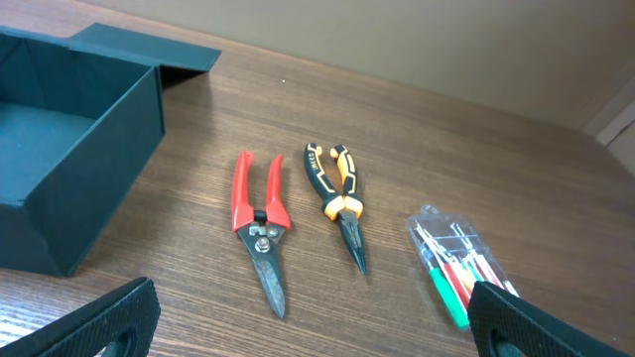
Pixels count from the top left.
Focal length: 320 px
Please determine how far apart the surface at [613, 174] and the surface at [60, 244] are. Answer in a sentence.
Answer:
The straight-line distance between the surface at [613, 174] and the surface at [60, 244] is 29 inches.
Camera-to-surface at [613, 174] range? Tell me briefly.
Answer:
The depth at the surface at [613, 174] is 21 inches.
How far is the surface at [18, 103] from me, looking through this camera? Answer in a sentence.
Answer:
The surface at [18, 103] lies at roughly 13 inches from the camera.
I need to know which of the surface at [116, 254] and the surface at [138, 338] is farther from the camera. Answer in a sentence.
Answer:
Comparing how far the surface at [116, 254] and the surface at [138, 338] are from the camera, the farther is the surface at [116, 254].
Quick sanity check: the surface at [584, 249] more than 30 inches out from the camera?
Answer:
Nope
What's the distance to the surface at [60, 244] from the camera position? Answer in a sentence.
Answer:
From where the picture was taken, the surface at [60, 244] is about 8 inches away.
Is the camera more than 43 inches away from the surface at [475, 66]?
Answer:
Nope
